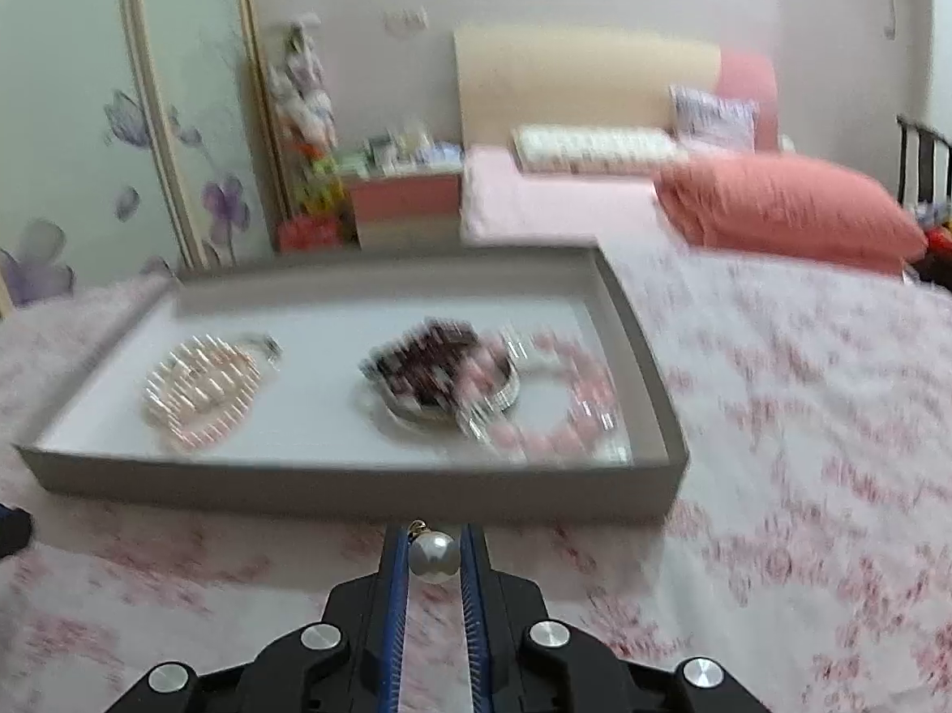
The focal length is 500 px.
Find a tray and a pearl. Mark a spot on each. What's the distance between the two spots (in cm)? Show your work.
Tray: at (320, 446), depth ~ 23.4 cm
Pearl: at (433, 555), depth ~ 11.8 cm
Difference across the image ~ 5.7 cm
Depth difference = 23.4 - 11.8 = 11.6 cm
Distance = sqrt(difference across the image**2 + depth difference**2) = sqrt(5.7**2 + 11.6**2) = 12.9 cm
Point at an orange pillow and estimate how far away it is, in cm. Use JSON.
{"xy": [761, 204], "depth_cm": 89.1}
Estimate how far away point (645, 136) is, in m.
1.683
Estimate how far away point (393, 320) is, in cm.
31.6
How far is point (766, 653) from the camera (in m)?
0.131
